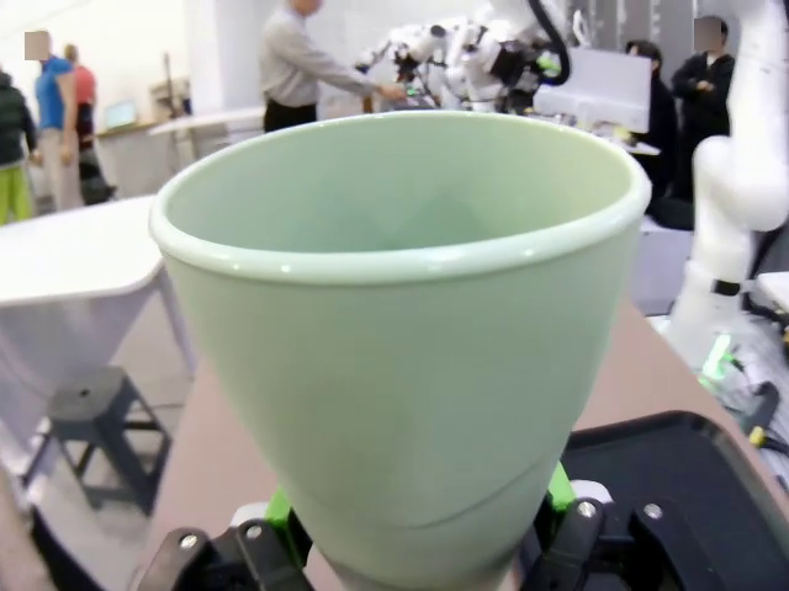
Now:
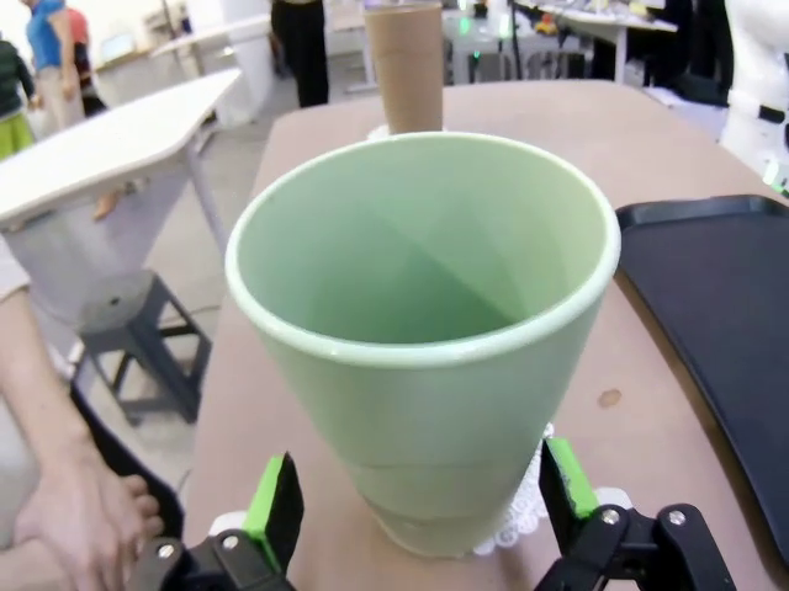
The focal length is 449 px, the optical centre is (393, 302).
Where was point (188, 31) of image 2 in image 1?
[188, 112]
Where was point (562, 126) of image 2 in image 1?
hidden
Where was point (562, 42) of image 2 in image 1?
hidden
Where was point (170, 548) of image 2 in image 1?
on the gripper
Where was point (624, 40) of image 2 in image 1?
hidden
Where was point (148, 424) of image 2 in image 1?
[108, 510]
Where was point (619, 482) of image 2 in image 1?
out of view
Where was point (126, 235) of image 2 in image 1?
[105, 313]
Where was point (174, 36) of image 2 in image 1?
[174, 115]
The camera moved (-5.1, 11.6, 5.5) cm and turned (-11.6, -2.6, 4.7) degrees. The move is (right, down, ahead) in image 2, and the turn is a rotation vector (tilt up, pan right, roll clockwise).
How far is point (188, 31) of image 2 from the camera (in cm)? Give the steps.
In image 1: (188, 112)
Lens distortion: too large to triangulate
Estimated depth ~ 288.4 cm
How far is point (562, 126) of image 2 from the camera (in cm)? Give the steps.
In image 1: hidden, so can't triangulate
Estimated depth ~ 50.2 cm
